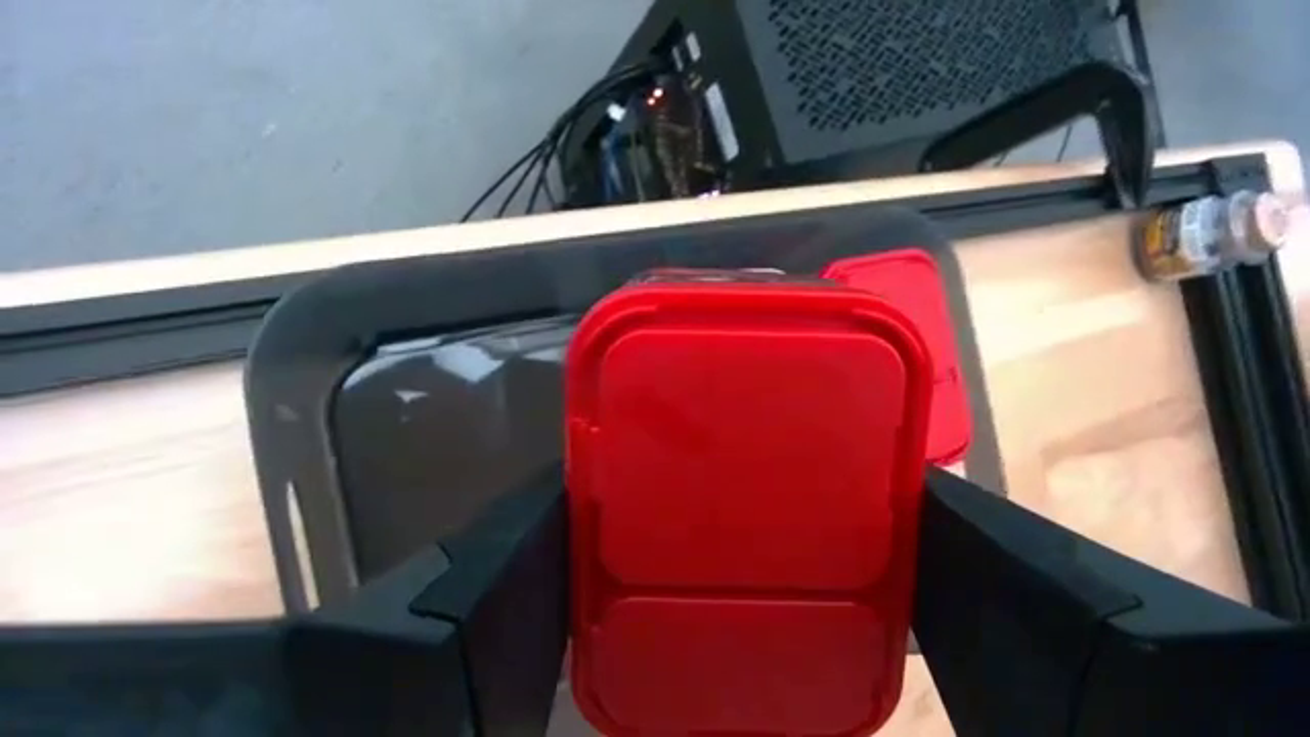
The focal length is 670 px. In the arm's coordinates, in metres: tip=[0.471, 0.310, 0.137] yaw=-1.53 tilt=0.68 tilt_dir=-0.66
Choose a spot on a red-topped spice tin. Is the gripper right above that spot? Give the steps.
Red-topped spice tin: at (739, 492)
Going straight down, the gripper lands at: (721, 490)
Error right in the picture ~ -0.012 m, after correcting for the viewing angle (in raw pixels, the point is right of the landing spot)
Error up in the picture ~ 0.000 m
Picture right, in the arm's axes = (cos(yaw), sin(yaw)) = (cos(-1.53), sin(-1.53)) = (0.041, -0.999)
Picture up, in the arm's axes = (-sin(yaw), cos(yaw)) = (0.999, 0.041)
Move = error right * picture right + error up * picture up = -0.012 * (0.041, -0.999) + 0.000 * (0.999, 0.041) = (0.000, 0.012) m
Target = tip + move = (0.471, 0.310) + (0.000, 0.012) = (0.471, 0.322) m
Distance to move = sqrt(0.000**2 + 0.012**2) = 0.012 m
Lined up (within 0.02 m)? 0.012 < 0.02, so yes
